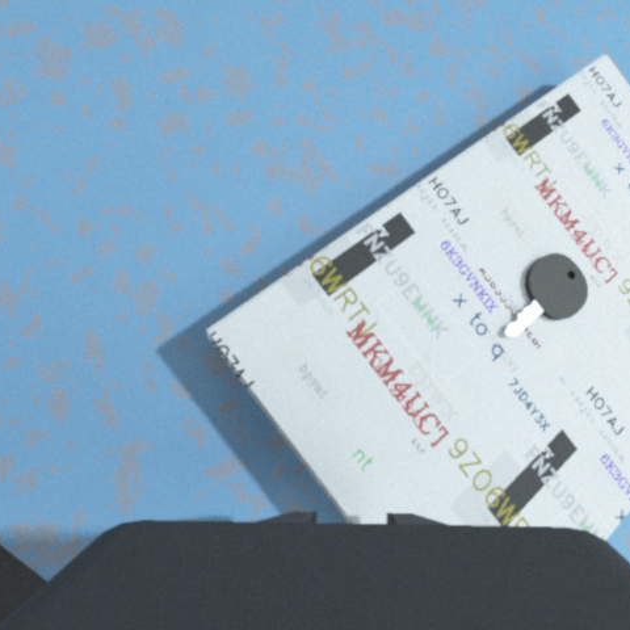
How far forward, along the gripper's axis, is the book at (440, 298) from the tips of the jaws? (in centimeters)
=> Something like 3.5 centimeters.
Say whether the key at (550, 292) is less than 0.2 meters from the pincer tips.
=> Yes.
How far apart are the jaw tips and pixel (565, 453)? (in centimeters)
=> I estimate 9.3 centimeters.
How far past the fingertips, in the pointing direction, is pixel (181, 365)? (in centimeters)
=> Looks like 2.9 centimeters.
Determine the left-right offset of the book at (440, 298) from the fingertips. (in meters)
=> 0.034 meters right or so.
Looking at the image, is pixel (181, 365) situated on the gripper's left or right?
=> The answer is left.
